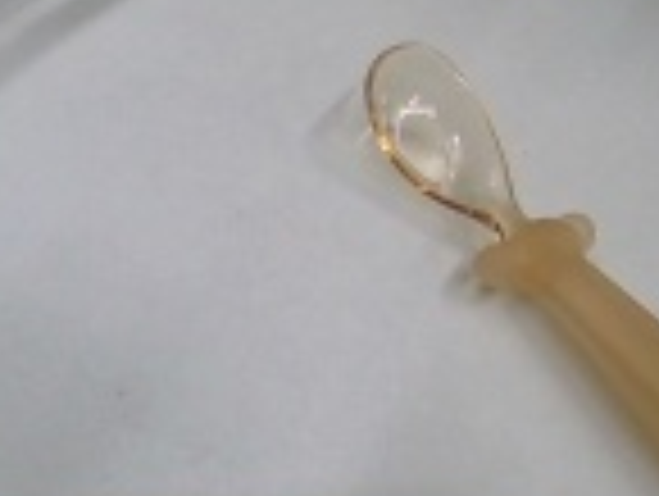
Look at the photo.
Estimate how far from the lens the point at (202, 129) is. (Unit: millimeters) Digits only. 222
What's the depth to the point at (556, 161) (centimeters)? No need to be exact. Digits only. 24
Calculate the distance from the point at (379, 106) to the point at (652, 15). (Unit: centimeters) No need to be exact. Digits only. 11
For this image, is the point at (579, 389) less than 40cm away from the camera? Yes
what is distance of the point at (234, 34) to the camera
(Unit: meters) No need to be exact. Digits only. 0.25
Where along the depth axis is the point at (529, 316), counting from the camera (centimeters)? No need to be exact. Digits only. 21
